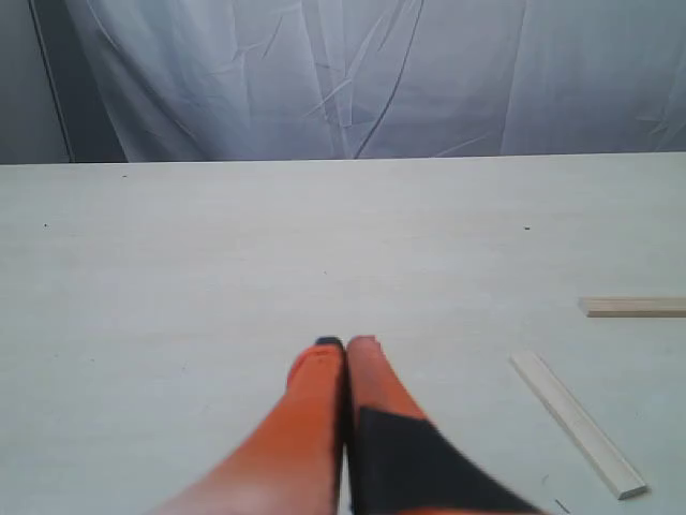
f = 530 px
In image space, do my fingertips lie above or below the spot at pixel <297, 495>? The fingertips appear above the spot at pixel <297, 495> in the shot.
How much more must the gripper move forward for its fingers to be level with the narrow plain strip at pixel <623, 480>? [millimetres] 129mm in the pointing direction.
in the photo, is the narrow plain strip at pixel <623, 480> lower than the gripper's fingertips Yes.
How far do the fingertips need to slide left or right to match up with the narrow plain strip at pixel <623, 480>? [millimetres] Looks like 155mm right.
